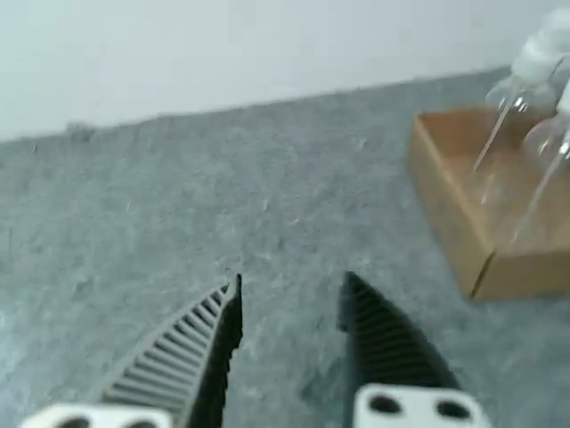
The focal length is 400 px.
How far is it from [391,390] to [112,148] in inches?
14.79

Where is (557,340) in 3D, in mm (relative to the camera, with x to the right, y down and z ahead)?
(154, 69, 227)

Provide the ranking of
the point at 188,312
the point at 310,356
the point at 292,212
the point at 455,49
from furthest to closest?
the point at 455,49, the point at 292,212, the point at 310,356, the point at 188,312

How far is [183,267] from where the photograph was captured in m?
0.284

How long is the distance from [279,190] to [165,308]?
12.6 cm

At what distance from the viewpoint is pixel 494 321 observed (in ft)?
0.786

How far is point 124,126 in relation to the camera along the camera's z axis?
40.8 centimetres

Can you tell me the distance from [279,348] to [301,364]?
1.6cm

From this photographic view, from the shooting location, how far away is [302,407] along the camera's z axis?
215mm

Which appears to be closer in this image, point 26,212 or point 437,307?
point 437,307

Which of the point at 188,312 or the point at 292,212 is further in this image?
the point at 292,212

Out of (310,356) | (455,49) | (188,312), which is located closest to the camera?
(188,312)

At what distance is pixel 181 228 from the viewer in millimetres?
310

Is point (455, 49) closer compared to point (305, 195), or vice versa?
point (305, 195)

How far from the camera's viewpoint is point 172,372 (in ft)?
0.278

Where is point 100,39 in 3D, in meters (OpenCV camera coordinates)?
(-0.187, -0.180, 0.410)

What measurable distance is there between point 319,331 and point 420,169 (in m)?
0.154

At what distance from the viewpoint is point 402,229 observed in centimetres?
29.2

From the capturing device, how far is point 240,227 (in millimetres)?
304

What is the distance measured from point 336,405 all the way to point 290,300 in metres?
0.068

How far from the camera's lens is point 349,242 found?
0.288 meters

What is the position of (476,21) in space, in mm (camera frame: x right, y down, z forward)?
(209, -212, 439)

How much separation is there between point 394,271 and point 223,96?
30.6 cm
